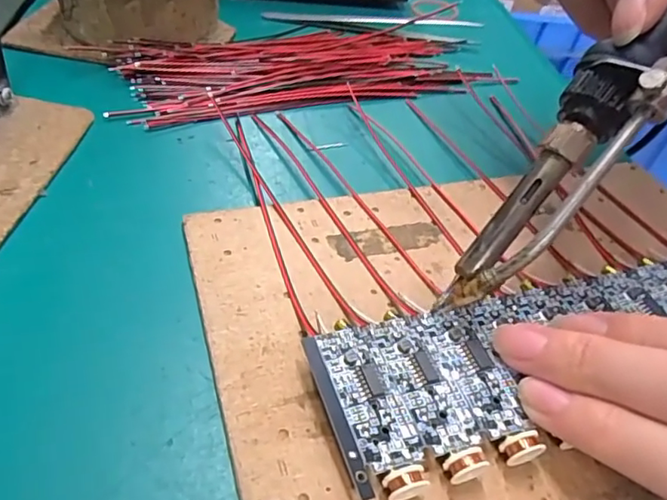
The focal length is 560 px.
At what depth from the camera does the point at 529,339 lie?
0.15 metres

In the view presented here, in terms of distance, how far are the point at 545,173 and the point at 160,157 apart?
141 millimetres

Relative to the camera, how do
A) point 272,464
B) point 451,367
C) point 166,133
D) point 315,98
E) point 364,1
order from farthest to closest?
point 364,1 → point 315,98 → point 166,133 → point 451,367 → point 272,464

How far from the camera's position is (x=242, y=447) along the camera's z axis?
0.443 ft

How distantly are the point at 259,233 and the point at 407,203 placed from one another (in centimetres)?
5.9

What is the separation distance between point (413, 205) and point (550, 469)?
3.92 inches

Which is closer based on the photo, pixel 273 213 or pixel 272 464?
pixel 272 464

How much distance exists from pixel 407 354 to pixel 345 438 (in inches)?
1.16

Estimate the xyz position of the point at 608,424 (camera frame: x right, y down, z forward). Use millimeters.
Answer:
(60, 38, 132)

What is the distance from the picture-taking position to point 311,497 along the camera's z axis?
0.13 m

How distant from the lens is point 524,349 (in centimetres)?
15.2

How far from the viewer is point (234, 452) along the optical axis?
0.13 metres

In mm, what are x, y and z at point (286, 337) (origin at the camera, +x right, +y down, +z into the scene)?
(-14, 25, 160)

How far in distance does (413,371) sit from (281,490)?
45mm

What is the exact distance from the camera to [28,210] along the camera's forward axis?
0.590 feet

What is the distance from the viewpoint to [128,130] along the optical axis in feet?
0.73

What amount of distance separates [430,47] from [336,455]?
0.834 ft

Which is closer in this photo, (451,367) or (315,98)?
(451,367)

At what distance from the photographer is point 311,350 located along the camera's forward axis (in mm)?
149

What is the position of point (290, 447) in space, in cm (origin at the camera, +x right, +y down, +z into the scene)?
(-1.1, 4.8, 13.7)

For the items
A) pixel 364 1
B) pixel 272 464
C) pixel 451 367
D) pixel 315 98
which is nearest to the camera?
pixel 272 464

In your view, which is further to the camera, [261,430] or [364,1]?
[364,1]

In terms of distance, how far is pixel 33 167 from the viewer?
0.19 meters
